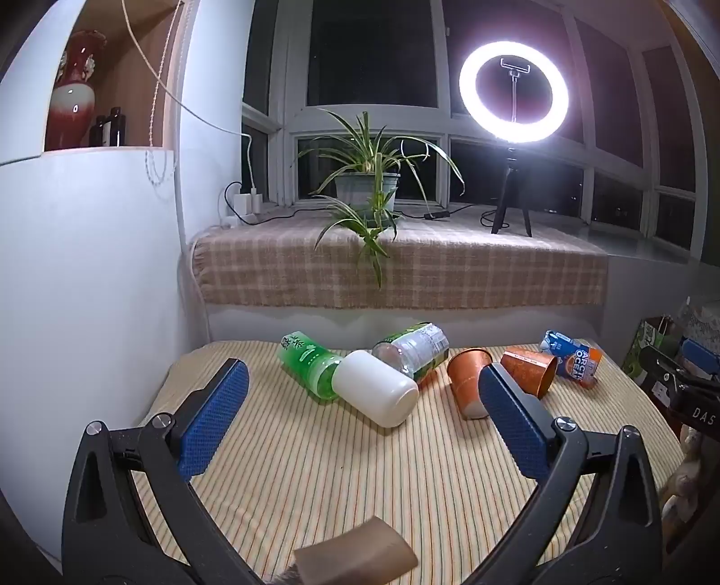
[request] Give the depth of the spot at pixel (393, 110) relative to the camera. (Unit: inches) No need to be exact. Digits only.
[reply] 40
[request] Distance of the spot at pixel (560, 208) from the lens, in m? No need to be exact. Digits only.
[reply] 1.15
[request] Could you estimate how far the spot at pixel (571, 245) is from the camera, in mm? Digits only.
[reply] 490
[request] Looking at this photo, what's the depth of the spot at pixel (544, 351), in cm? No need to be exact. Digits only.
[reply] 39
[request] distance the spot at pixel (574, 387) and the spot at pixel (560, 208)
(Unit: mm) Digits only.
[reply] 1218
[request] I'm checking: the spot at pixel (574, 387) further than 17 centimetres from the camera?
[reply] Yes
